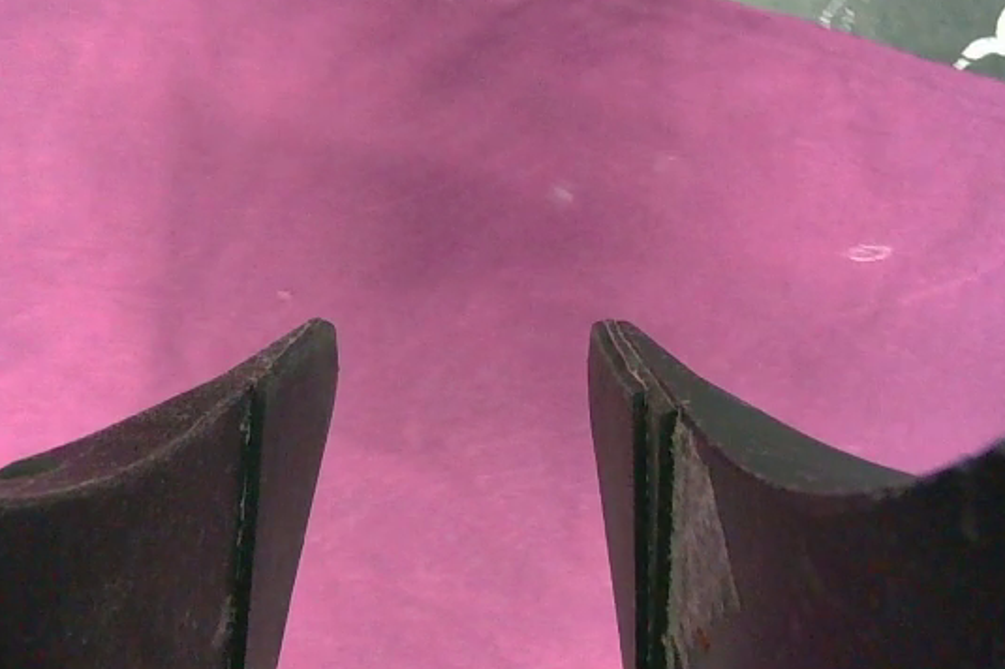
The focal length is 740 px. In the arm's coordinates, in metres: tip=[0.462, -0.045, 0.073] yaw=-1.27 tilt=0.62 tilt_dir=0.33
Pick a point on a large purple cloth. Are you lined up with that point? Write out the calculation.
Large purple cloth: pixel (222, 102)
Going straight down, the gripper lands at: (469, 260)
Gap right in the image ~ -0.064 m
Gap up in the image ~ 0.042 m
Image right, in the arm's axes = (cos(yaw), sin(yaw)) = (cos(-1.27), sin(-1.27)) = (0.296, -0.955)
Image up, in the arm's axes = (-sin(yaw), cos(yaw)) = (0.955, 0.296)
Move = gap right * image right + gap up * image up = -0.064 * (0.296, -0.955) + 0.042 * (0.955, 0.296) = (0.021, 0.074) m
Goal = tip + move = (0.462, -0.045) + (0.021, 0.074) = (0.483, 0.029) m
Length of the move = sqrt(0.021**2 + 0.074**2) = 0.077 m
Lined up (within 0.02 m)? 0.077 >= 0.02, so no
